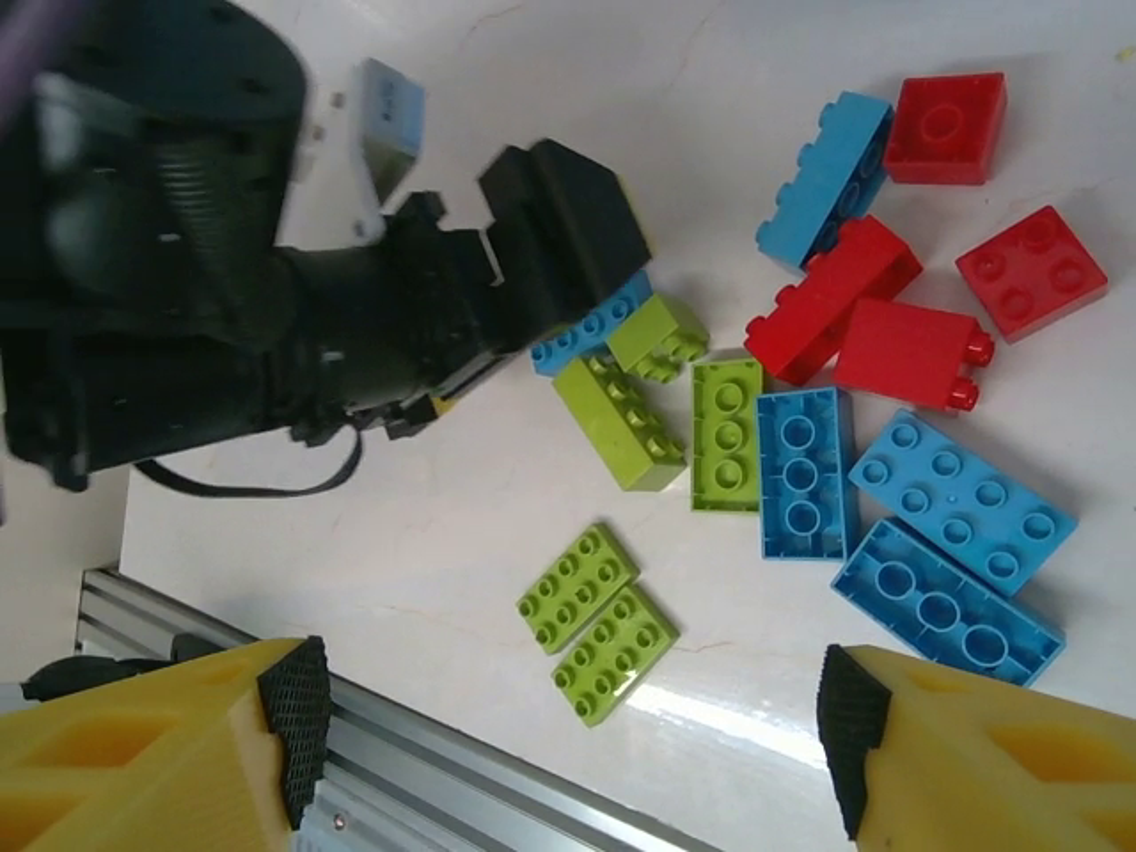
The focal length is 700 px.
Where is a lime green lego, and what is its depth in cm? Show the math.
Location: (629, 435)
Opposite edges: (569, 363), (665, 484)
Apparent size = sqrt((665 - 569)^2 + (484 - 363)^2) = 154 px
Real size ≈ 6.9 cm
Distance = focal length * real size / apparent size = 700 * 6.9 / 154 = 31.4 cm
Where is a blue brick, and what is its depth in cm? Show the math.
Location: (1000, 531)
Opposite edges: (932, 541), (988, 465)
Apparent size = sqrt((988 - 932)^2 + (541 - 465)^2) = 94 px
Real size ≈ 3.1 cm
Distance = focal length * real size / apparent size = 700 * 3.1 / 94 = 23.1 cm
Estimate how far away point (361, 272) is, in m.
0.225
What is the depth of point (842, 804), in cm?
8.7
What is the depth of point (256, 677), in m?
0.077
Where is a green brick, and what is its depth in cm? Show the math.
Location: (593, 568)
Opposite edges: (554, 567), (597, 612)
Apparent size = sqrt((597 - 554)^2 + (612 - 567)^2) = 62 px
Real size ≈ 2.9 cm
Distance = focal length * real size / apparent size = 700 * 2.9 / 62 = 32.7 cm
